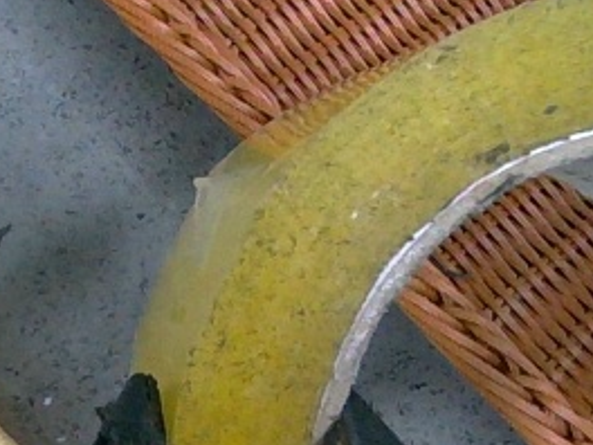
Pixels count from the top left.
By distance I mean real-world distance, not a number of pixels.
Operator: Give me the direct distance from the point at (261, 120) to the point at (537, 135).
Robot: 16.6 cm
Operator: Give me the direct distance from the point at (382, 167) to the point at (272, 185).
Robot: 1.1 cm
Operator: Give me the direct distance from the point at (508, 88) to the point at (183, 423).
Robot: 4.7 cm
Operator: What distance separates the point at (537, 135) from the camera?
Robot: 9.7 cm
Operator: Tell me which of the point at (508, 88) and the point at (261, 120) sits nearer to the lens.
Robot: the point at (508, 88)
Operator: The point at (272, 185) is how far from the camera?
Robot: 9.0 cm
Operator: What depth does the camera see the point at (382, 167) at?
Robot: 9.2 cm
